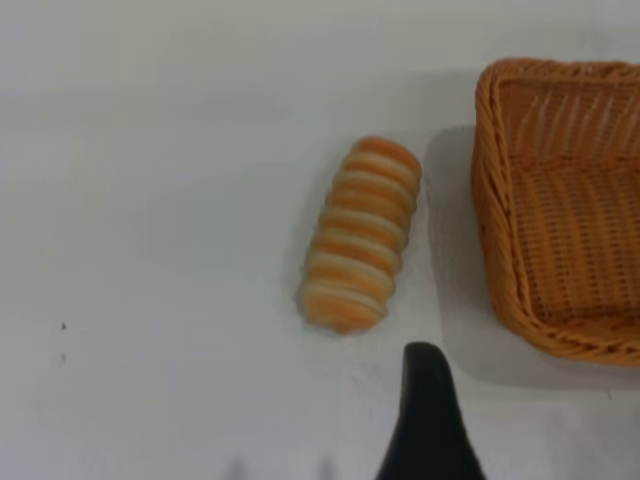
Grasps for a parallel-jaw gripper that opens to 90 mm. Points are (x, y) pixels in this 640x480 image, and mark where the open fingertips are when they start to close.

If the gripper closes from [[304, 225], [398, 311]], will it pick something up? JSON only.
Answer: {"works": true}

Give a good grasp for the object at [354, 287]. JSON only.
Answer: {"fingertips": [[302, 216], [408, 285]]}

